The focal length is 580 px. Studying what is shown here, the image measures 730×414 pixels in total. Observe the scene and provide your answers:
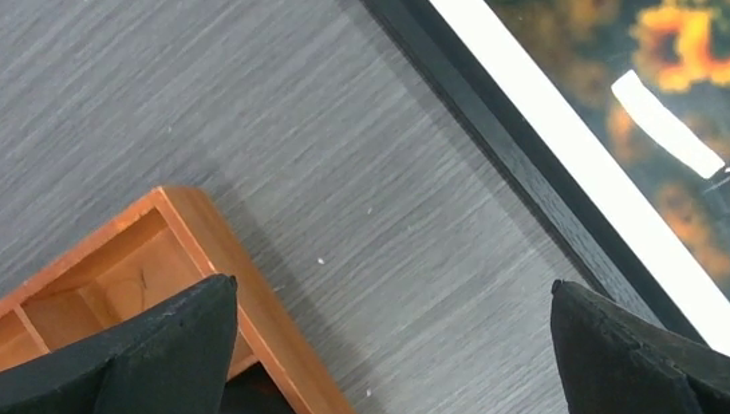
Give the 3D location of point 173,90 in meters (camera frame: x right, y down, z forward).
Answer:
(-0.101, -0.062, 0.315)

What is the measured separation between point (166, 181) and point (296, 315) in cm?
10.0

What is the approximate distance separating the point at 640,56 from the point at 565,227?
0.09m

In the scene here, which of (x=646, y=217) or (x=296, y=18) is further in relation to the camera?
(x=296, y=18)

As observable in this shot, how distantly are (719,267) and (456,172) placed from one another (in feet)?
0.46

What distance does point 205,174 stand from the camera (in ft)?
1.03

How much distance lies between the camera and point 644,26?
27.6 cm

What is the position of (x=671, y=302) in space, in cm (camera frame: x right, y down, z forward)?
(15.1, 4.7, 27.5)

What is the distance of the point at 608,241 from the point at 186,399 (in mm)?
225

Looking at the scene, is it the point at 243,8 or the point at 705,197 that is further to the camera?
the point at 243,8

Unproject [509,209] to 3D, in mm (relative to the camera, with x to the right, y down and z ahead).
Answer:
(74, 1, 290)

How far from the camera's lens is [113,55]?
319mm

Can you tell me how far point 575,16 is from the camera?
0.921 ft

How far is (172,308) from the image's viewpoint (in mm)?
116

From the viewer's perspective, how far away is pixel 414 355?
0.30 m

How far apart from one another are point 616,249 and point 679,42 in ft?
0.35

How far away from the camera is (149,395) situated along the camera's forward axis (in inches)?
3.90

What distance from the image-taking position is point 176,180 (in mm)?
315

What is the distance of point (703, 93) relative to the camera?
0.27 metres

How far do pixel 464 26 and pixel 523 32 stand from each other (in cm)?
2.9
